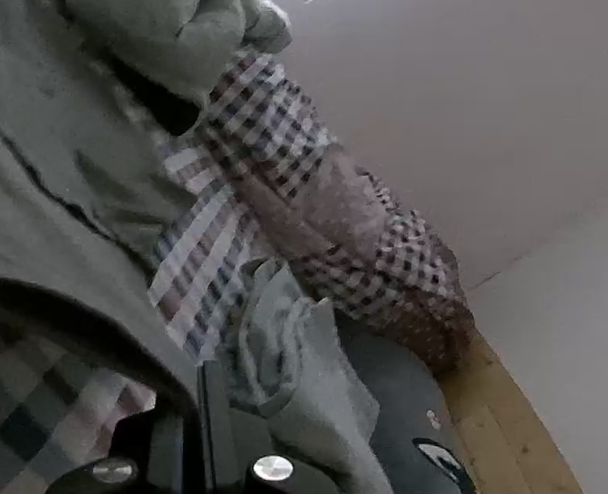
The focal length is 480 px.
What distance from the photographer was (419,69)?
150.9 cm

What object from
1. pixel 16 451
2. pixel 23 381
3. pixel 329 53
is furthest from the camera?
pixel 329 53

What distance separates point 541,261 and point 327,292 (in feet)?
3.032

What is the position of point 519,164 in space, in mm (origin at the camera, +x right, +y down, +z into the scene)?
(816, -296, 1632)

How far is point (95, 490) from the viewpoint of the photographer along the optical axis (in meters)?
0.066

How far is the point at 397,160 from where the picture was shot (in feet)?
5.231

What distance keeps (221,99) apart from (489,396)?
39.48 inches

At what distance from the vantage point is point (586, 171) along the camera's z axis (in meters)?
1.660

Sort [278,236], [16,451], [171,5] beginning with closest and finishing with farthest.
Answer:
[16,451], [171,5], [278,236]

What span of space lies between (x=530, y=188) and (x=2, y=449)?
182.0 cm

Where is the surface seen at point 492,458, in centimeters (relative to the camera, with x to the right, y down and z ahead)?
(47.2, 48.2, 99.2)

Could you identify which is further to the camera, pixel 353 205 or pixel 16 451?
pixel 353 205

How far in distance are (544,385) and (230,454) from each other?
1288 millimetres

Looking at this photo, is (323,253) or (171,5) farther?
(323,253)

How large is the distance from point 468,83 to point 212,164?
1.037 m

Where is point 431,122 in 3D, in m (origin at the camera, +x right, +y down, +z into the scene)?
(0.451, -0.418, 1.565)

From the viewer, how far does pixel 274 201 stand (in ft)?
3.513

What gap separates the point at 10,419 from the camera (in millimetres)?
210

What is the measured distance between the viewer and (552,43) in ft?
4.932

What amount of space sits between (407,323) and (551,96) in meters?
1.062

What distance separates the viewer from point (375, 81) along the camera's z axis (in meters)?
1.512

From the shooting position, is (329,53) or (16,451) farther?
(329,53)

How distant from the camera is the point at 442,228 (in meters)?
1.680
